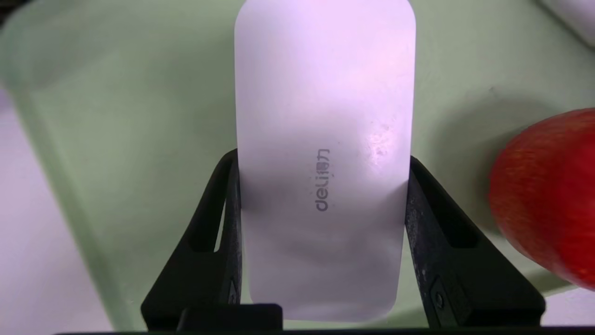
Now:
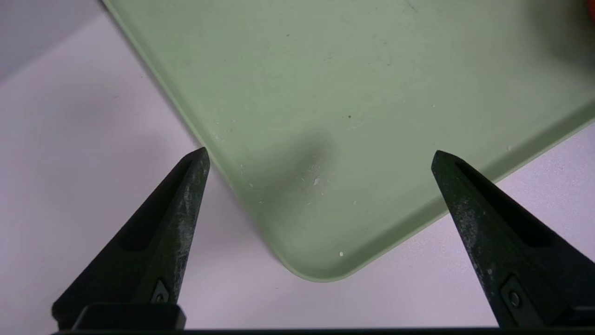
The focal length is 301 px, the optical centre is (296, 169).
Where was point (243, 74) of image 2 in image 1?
[137, 183]
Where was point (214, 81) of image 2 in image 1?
[111, 183]
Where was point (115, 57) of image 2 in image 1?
[34, 142]
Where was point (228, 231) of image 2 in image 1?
[104, 320]
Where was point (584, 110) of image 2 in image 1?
hidden
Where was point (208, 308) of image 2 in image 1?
out of view
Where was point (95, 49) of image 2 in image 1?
[19, 131]
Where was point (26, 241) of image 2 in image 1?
out of view
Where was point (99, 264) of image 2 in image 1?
on the gripper
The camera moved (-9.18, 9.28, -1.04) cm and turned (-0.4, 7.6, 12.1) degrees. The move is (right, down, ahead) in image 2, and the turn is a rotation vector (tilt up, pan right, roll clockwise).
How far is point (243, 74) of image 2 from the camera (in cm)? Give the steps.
Match in image 1: (137, 183)
Lens distortion: small
With the camera's turn undone = (137, 183) rotated by (0.4, -7.6, -12.1) degrees = (89, 222)
Parallax in x = 89 - 243 = -154 px
Pixels from centre = 89 - 296 = -207 px
Depth = (focal length * move right - pixels from centre * move ahead) / parallax = (301 * (-9.18) - (-207) * (-1.04)) / (-154) = (-2763.18 - 215.28) / (-154) = -2978.46 / (-154) = 19.3 cm
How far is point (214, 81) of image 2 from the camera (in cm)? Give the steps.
Match in image 1: (111, 183)
Lens distortion: small
With the camera's turn undone = (111, 183) rotated by (0.4, -7.6, -12.1) degrees = (59, 229)
Parallax in x = 59 - 214 = -155 px
Pixels from centre = 59 - 296 = -237 px
Depth = (focal length * move right - pixels from centre * move ahead) / parallax = (301 * (-9.18) - (-237) * (-1.04)) / (-155) = (-2763.18 - 246.48) / (-155) = -3009.66 / (-155) = 19.4 cm
